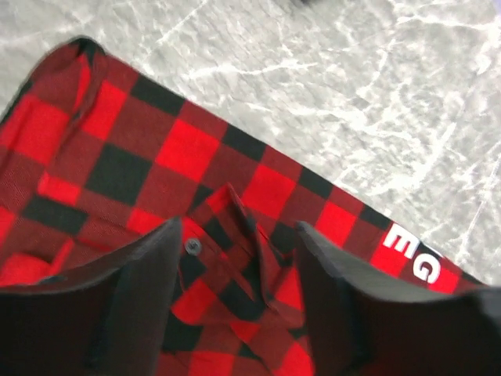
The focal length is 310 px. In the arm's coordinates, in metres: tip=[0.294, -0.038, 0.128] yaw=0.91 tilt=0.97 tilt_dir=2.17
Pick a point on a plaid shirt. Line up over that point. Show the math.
Plaid shirt: at (108, 156)
Going straight down, the gripper lands at: (188, 213)
Error right in the image ≈ -0.060 m
Error up in the image ≈ 0.043 m
Image right, in the arm's axes = (cos(yaw), sin(yaw)) = (cos(0.91), sin(0.91)) = (0.614, 0.790)
Image up, in the arm's axes = (-sin(yaw), cos(yaw)) = (-0.790, 0.614)
Move = error right × image right + error up × image up = -0.060 × (0.614, 0.790) + 0.043 × (-0.790, 0.614) = (-0.071, -0.021) m
Target = tip + move = (0.294, -0.038) + (-0.071, -0.021) = (0.223, -0.059) m
Length of the move = √((-0.071)² + (-0.021)²) = 0.074 m
Lined up before the move (within 0.02 m)? 0.074 ≥ 0.02, so no
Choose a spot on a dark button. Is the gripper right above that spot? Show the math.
Dark button: at (192, 246)
Going straight down, the gripper lands at: (188, 213)
Error right in the image ≈ 0.000 m
Error up in the image ≈ -0.025 m
Image right, in the arm's axes = (cos(yaw), sin(yaw)) = (cos(0.91), sin(0.91)) = (0.614, 0.790)
Image up, in the arm's axes = (-sin(yaw), cos(yaw)) = (-0.790, 0.614)
Move = error right × image right + error up × image up = 0.000 × (0.614, 0.790) + (-0.025) × (-0.790, 0.614) = (0.020, -0.015) m
Target = tip + move = (0.294, -0.038) + (0.020, -0.015) = (0.314, -0.053) m
Length of the move = √(0.020² + (-0.015)²) = 0.025 m
Lined up (within 0.02 m)? 0.025 ≥ 0.02, so no
